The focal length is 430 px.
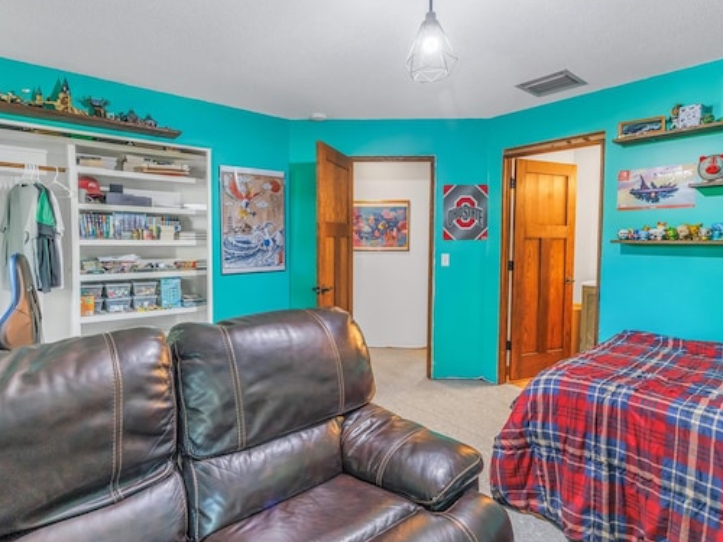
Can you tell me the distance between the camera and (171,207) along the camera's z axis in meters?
3.13

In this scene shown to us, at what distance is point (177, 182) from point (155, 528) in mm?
2529

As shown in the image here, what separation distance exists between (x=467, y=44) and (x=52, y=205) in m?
2.65

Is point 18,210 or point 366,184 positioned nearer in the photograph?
point 18,210

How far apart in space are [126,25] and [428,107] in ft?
7.26

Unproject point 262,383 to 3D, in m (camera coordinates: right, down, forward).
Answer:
(-0.35, 0.40, 1.53)

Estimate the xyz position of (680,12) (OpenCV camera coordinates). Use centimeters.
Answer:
(149, -121, 202)

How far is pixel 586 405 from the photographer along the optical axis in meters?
1.98

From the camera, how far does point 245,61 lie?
2.60 metres

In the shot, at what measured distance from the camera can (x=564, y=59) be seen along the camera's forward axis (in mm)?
2582

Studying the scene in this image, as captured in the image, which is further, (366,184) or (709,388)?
(366,184)

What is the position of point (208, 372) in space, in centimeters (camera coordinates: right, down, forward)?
(-51, 34, 144)

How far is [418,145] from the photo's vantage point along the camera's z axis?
12.8ft

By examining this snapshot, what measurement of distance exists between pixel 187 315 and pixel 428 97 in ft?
8.25

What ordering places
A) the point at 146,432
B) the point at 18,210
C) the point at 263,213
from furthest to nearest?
the point at 263,213, the point at 18,210, the point at 146,432

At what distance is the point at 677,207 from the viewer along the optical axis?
2.81m

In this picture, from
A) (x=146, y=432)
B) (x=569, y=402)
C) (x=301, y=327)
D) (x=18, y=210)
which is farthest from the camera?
(x=18, y=210)

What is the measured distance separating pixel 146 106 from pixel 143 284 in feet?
4.25

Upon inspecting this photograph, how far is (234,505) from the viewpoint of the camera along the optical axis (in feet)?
4.57

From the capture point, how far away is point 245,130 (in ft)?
12.0

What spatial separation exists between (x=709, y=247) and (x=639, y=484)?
1.66m

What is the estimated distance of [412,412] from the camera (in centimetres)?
331

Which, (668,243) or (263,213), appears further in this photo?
(263,213)
